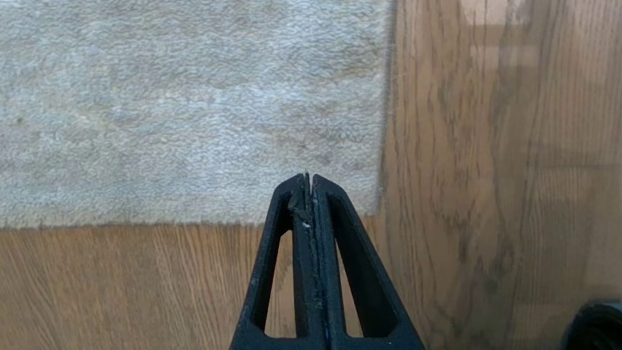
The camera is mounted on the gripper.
Input: The spot at pixel (486, 55) or the spot at pixel (551, 299), which one's closer?
Output: the spot at pixel (486, 55)
Input: The spot at pixel (417, 249) and the spot at pixel (353, 61): which of them is farther from the lens?
Output: the spot at pixel (417, 249)
Input: Report the depth value at the spot at pixel (140, 275). A rough figure will do. Say it as you would aloud.
Output: four hundred ninety-nine millimetres
Input: I want to know how far the spot at pixel (33, 275) is from the camera. A rough figure will do. Say it as you would aloud.
Output: four hundred ninety-five millimetres
Input: Let me know the depth of the spot at pixel (4, 292). A rough figure will do. Say it as you would aloud.
Output: five hundred millimetres
